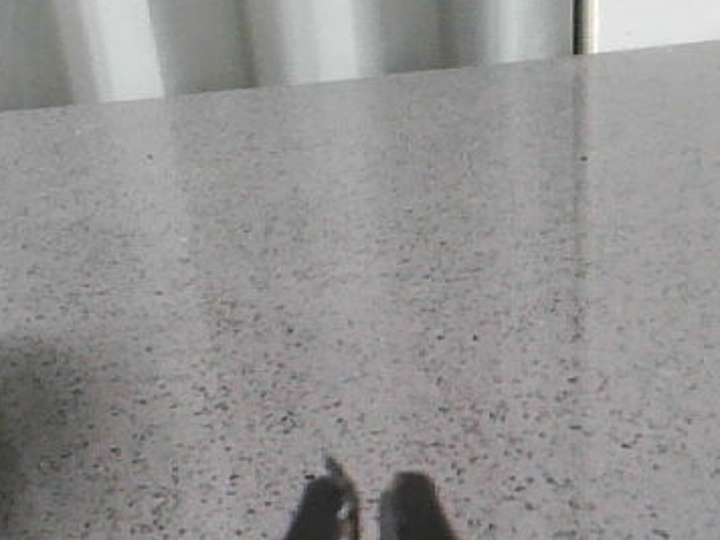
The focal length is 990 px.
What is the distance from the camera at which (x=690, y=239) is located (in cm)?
38.2

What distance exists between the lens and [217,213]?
0.450 m

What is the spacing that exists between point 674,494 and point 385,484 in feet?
0.238

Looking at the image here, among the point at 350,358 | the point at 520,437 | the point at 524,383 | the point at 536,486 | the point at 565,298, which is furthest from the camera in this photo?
the point at 565,298

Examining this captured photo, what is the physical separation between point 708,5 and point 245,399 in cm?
47.5

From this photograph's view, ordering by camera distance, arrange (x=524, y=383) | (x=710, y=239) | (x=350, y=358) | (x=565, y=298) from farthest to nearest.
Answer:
1. (x=710, y=239)
2. (x=565, y=298)
3. (x=350, y=358)
4. (x=524, y=383)

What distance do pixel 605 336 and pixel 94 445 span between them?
16.2 centimetres

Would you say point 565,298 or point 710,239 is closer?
point 565,298

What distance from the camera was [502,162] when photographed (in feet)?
1.581

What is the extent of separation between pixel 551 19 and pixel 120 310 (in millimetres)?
390

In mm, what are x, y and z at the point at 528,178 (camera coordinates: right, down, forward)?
(78, -42, 459)

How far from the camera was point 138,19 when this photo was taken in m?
0.628

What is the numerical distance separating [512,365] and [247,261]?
5.24 inches

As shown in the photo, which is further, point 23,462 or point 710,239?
point 710,239

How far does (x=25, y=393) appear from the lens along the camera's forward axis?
318 millimetres

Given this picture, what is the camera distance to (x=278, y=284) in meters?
0.376

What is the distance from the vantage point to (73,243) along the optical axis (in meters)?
0.432

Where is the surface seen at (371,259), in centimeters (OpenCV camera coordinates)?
(0.4, -0.4, 39.1)

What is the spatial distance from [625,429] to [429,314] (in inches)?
3.59

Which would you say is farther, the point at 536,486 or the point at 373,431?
the point at 373,431

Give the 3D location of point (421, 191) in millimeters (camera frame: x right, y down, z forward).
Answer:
(28, -36, 453)

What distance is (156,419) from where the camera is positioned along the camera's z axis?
29.8 cm

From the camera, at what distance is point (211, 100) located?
2.086ft
